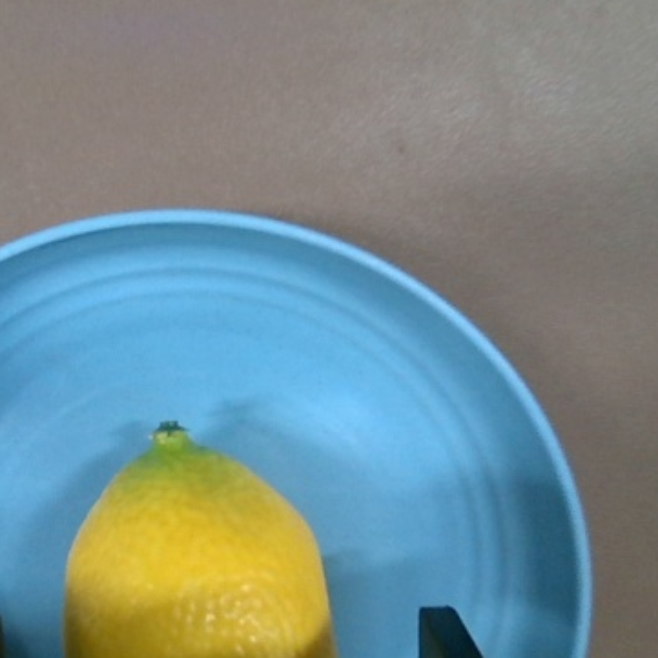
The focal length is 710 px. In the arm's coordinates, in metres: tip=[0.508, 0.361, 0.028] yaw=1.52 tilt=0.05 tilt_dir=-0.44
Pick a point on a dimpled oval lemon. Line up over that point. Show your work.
Dimpled oval lemon: at (199, 631)
Spot straight below the gripper: (213, 618)
Offset right in the picture: about 0.000 m
Offset up in the picture: about 0.014 m
Picture right, in the arm's axes = (cos(yaw), sin(yaw)) = (cos(1.52), sin(1.52)) = (0.051, 0.999)
Picture up, in the arm's axes = (-sin(yaw), cos(yaw)) = (-0.999, 0.051)
Move = offset right * picture right + offset up * picture up = 0.000 * (0.051, 0.999) + 0.014 * (-0.999, 0.051) = (-0.014, 0.001) m
Target = tip + move = (0.508, 0.361) + (-0.014, 0.001) = (0.494, 0.362) m
Distance to move = sqrt((-0.014)^2 + 0.001^2) = 0.014 m
Lined up to begin with (within 0.02 m)? 0.014 < 0.02, so yes
